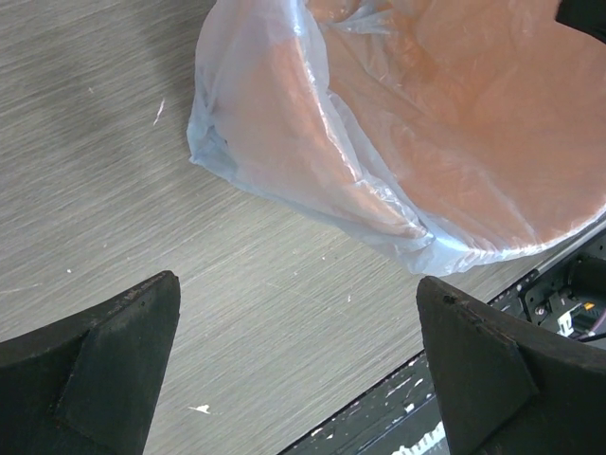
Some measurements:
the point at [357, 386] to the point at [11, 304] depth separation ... 0.134m
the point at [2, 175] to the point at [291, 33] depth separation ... 0.175m
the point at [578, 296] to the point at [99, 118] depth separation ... 0.208m
